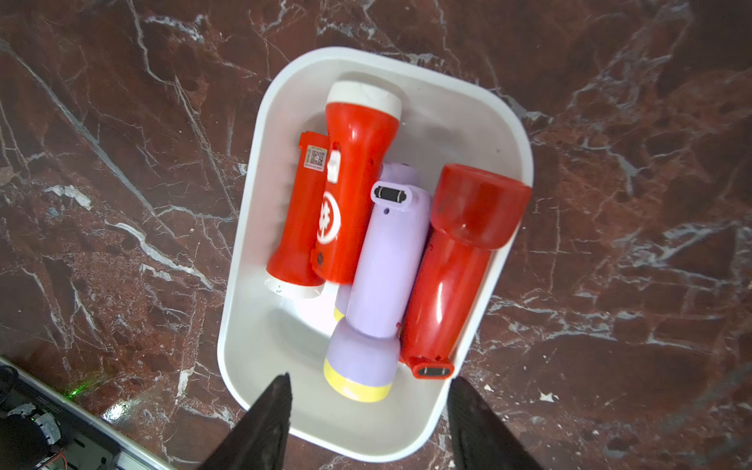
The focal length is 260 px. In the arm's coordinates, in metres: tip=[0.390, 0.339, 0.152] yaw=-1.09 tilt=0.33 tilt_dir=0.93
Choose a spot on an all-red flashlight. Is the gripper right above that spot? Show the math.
All-red flashlight: pixel (451, 281)
Spot straight below the gripper: (385, 309)
Gap right in the image ~ 0.037 m
Gap up in the image ~ 0.018 m
Image right, in the arm's axes = (cos(yaw), sin(yaw)) = (cos(-1.09), sin(-1.09)) = (0.462, -0.887)
Image up, in the arm's axes = (-sin(yaw), cos(yaw)) = (0.887, 0.462)
Move = gap right * image right + gap up * image up = 0.037 * (0.462, -0.887) + 0.018 * (0.887, 0.462) = (0.033, -0.025) m
Goal = tip + move = (0.390, 0.339) + (0.033, -0.025) = (0.423, 0.314) m
Distance to move = sqrt(0.033**2 + (-0.025)**2) = 0.041 m
Lined up (within 0.02 m)? 0.041 >= 0.02, so no
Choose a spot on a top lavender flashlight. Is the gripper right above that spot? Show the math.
Top lavender flashlight: pixel (388, 261)
Spot straight below the gripper: (385, 309)
Gap right in the image ~ 0.001 m
Gap up in the image ~ 0.026 m
Image right, in the arm's axes = (cos(yaw), sin(yaw)) = (cos(-1.09), sin(-1.09)) = (0.462, -0.887)
Image up, in the arm's axes = (-sin(yaw), cos(yaw)) = (0.887, 0.462)
Move = gap right * image right + gap up * image up = 0.001 * (0.462, -0.887) + 0.026 * (0.887, 0.462) = (0.024, 0.011) m
Goal = tip + move = (0.390, 0.339) + (0.024, 0.011) = (0.414, 0.350) m
Distance to move = sqrt(0.024**2 + 0.011**2) = 0.026 m
Lined up (within 0.02 m)? 0.026 >= 0.02, so no
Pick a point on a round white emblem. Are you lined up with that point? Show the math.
Round white emblem: pixel (324, 223)
Spot straight below the gripper: (385, 309)
Gap right in the image ~ -0.044 m
Gap up in the image ~ 0.044 m
Image right, in the arm's axes = (cos(yaw), sin(yaw)) = (cos(-1.09), sin(-1.09)) = (0.462, -0.887)
Image up, in the arm's axes = (-sin(yaw), cos(yaw)) = (0.887, 0.462)
Move = gap right * image right + gap up * image up = -0.044 * (0.462, -0.887) + 0.044 * (0.887, 0.462) = (0.019, 0.059) m
Goal = tip + move = (0.390, 0.339) + (0.019, 0.059) = (0.409, 0.398) m
Distance to move = sqrt(0.019**2 + 0.059**2) = 0.062 m
Lined up (within 0.02 m)? 0.062 >= 0.02, so no
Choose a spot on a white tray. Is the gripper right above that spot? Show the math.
White tray: pixel (260, 366)
Spot straight below the gripper: (385, 309)
Gap right in the image ~ -0.110 m
Gap up in the image ~ -0.075 m
Image right, in the arm's axes = (cos(yaw), sin(yaw)) = (cos(-1.09), sin(-1.09)) = (0.462, -0.887)
Image up, in the arm's axes = (-sin(yaw), cos(yaw)) = (0.887, 0.462)
Move = gap right * image right + gap up * image up = -0.110 * (0.462, -0.887) + (-0.075) * (0.887, 0.462) = (-0.117, 0.063) m
Goal = tip + move = (0.390, 0.339) + (-0.117, 0.063) = (0.273, 0.402) m
Distance to move = sqrt((-0.117)**2 + 0.063**2) = 0.133 m
Lined up (within 0.02 m)? 0.133 >= 0.02, so no
